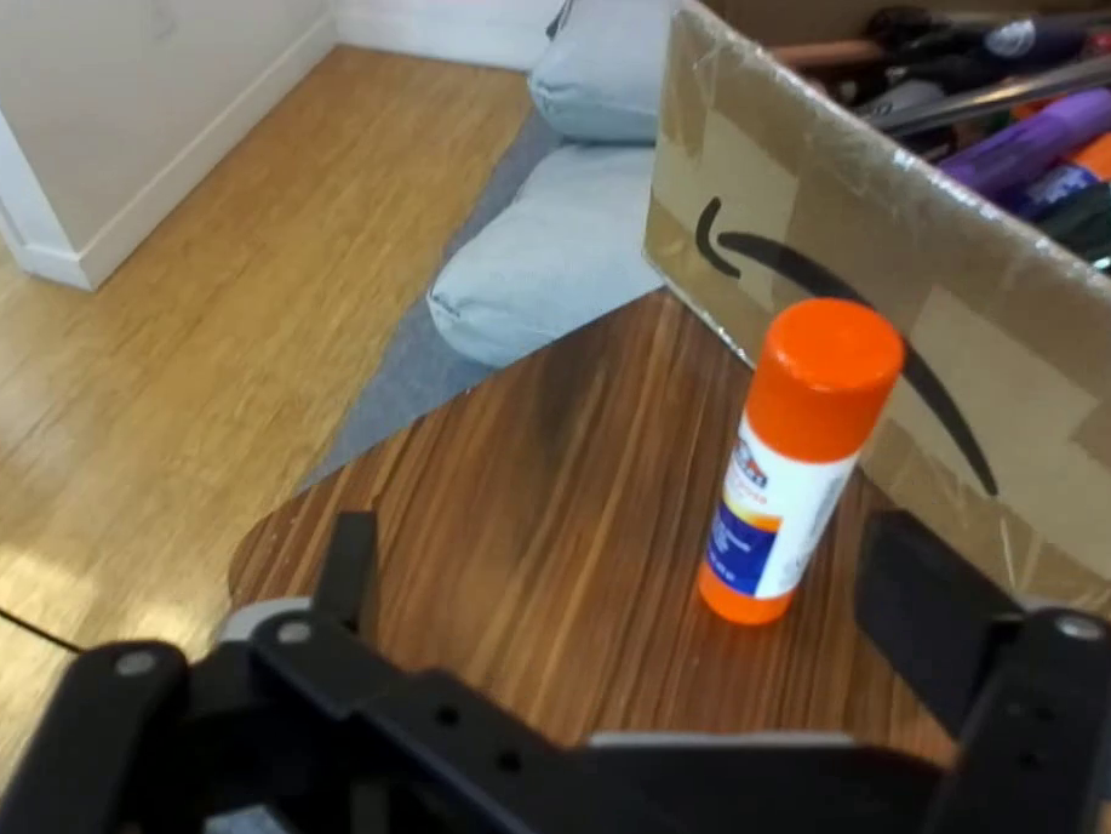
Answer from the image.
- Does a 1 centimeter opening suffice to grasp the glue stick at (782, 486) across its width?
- nope
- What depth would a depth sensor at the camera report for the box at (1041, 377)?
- about 20.7 centimeters
